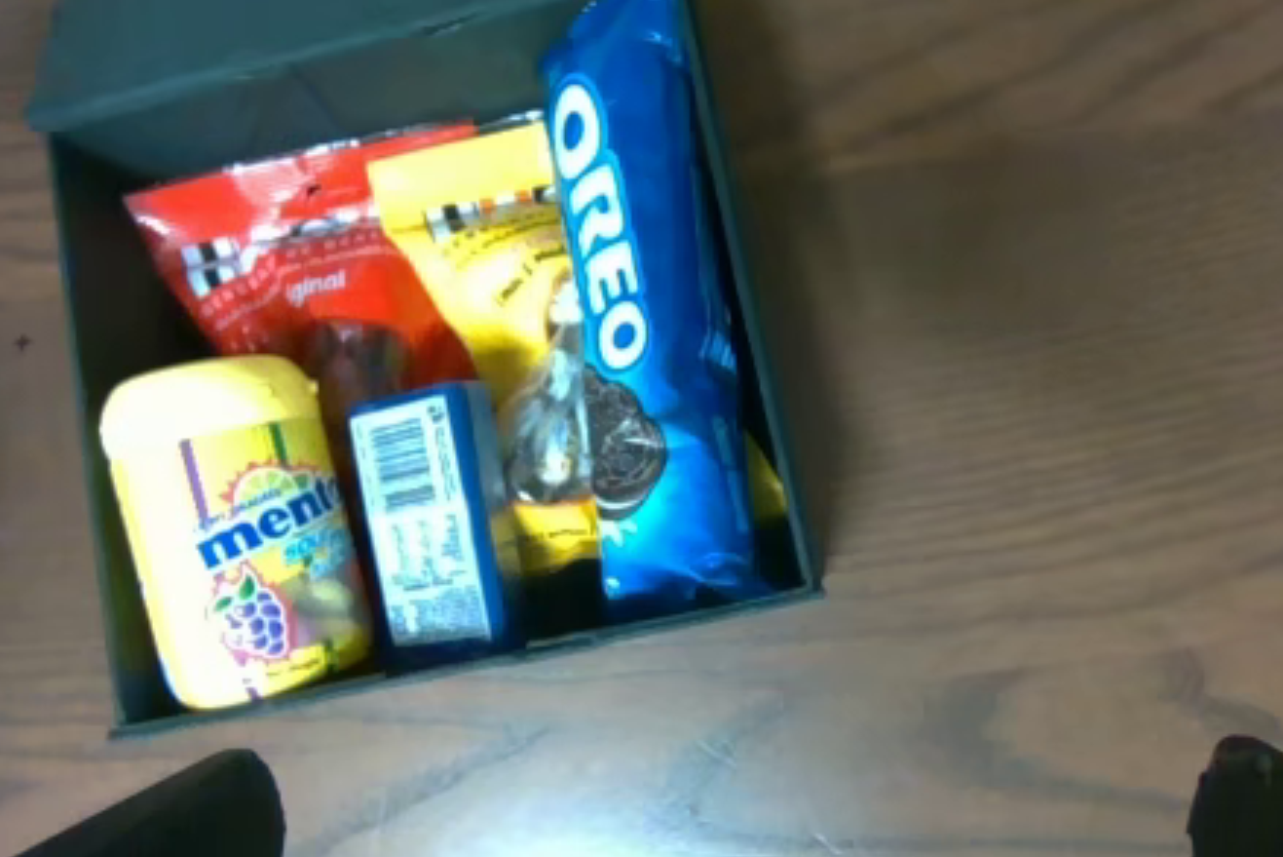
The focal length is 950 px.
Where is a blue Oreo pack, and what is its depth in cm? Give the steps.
Pixel: (661, 364)
Opposite edges: (584, 300), (720, 284)
Span in pixels = sqrt((720 - 584)^2 + (300 - 284)^2) = 137 px
Physical span: about 3.6 cm
Depth = focal length * physical span / span in pixels = 950 * 3.6 / 137 = 25.0 cm
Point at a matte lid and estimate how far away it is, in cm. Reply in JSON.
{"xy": [182, 16], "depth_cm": 27.9}
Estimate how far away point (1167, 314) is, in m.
0.320
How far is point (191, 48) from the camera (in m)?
0.271
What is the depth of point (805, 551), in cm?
24.4
